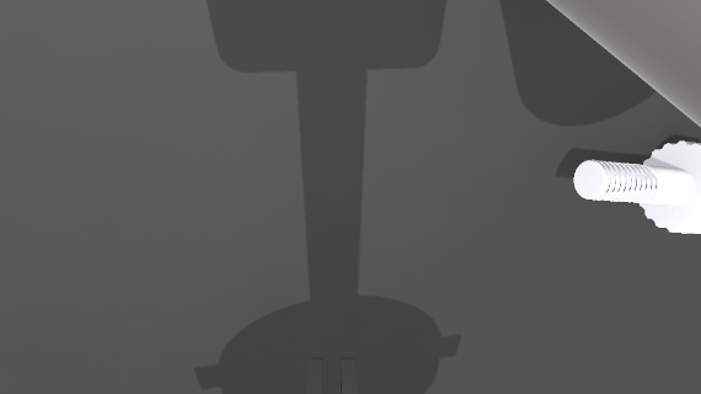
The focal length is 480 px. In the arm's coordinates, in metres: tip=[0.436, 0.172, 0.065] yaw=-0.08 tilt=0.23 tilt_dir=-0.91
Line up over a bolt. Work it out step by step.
Bolt: pixel (688, 186)
Spot straight below the gripper: (318, 287)
Gap right in the image ≈ 0.092 m
Gap up in the image ≈ 0.044 m
Image right, in the arm's axes = (cos(yaw), sin(yaw)) = (cos(-0.08), sin(-0.08)) = (0.997, -0.080)
Image up, in the arm's axes = (-sin(yaw), cos(yaw)) = (0.080, 0.997)
Move = gap right × image right + gap up × image up = 0.092 × (0.997, -0.080) + 0.044 × (0.080, 0.997) = (0.095, 0.037) m
Goal = tip + move = (0.436, 0.172) + (0.095, 0.037) = (0.531, 0.209) m
Distance to move = √(0.095² + 0.037²) = 0.102 m
Lined up already (within 0.02 m)? 0.102 ≥ 0.02, so no
